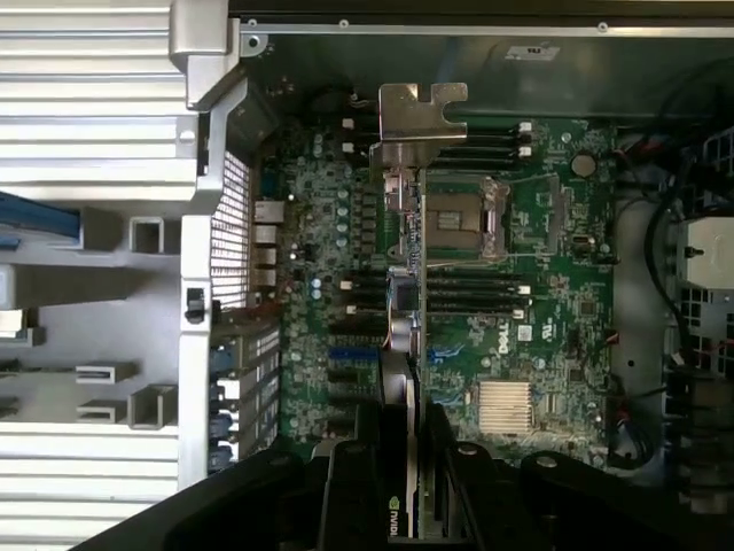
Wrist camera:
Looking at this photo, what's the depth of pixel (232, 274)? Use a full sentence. From the lens, pixel (232, 274) is about 12.2 inches away.
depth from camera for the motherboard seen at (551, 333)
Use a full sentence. In this image, the depth of the motherboard seen at (551, 333) is roughly 15.1 inches.
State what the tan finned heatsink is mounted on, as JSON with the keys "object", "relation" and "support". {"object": "tan finned heatsink", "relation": "on", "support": "green circuit board"}
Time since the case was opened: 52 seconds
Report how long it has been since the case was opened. 52 seconds
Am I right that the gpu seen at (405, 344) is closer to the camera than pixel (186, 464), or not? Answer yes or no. yes
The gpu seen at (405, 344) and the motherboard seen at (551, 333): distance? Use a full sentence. The distance of the gpu seen at (405, 344) from the motherboard seen at (551, 333) is about 10.9 inches.
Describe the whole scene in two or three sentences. A gripper holds a graphics card with a metal bracket above an open computer case. Below it is a green circuit board with a processor socket, memory slots, expansion slots and a tan heatsink. Grey metal and plastic case parts fill the left side, and dark cables run along the right.
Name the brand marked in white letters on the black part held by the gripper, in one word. NVIDIA
